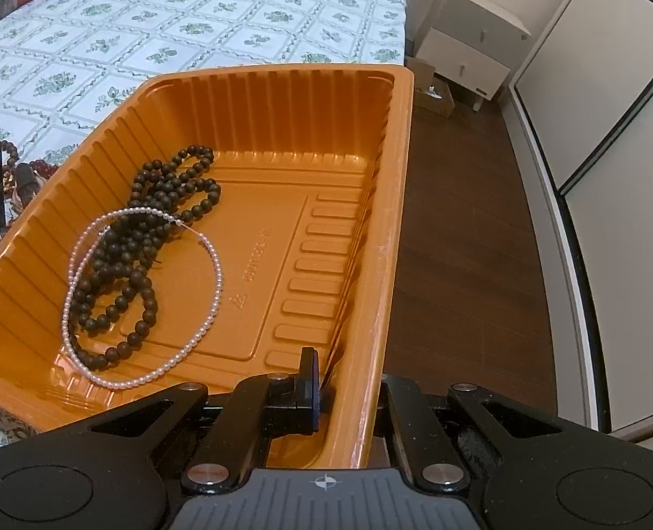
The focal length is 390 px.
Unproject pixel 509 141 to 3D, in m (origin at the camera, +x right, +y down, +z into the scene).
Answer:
(0.844, -0.567, 1.647)

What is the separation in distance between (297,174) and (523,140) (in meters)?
1.596

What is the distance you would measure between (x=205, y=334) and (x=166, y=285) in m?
0.044

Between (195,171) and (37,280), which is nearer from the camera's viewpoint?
(37,280)

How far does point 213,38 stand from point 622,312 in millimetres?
1111

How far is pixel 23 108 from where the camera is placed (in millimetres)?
289

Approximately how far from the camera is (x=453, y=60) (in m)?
1.516

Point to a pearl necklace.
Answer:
[214, 267]

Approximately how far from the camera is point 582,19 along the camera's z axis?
4.064 ft

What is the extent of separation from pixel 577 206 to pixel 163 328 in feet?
4.474

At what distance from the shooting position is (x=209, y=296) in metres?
0.219

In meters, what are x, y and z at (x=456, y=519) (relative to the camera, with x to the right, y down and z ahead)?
(0.017, 0.034, 0.044)

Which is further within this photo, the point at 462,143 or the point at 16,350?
the point at 462,143

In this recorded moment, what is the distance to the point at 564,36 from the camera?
136.5cm

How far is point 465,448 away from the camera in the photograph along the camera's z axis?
0.226 ft

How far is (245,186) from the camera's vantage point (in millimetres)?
280

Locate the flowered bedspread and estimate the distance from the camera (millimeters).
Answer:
[197, 10], 486 millimeters

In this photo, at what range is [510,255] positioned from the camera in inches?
47.15

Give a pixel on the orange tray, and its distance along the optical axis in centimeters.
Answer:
[380, 267], 13.8 centimeters

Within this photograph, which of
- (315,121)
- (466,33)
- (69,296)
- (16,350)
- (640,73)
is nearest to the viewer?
(16,350)
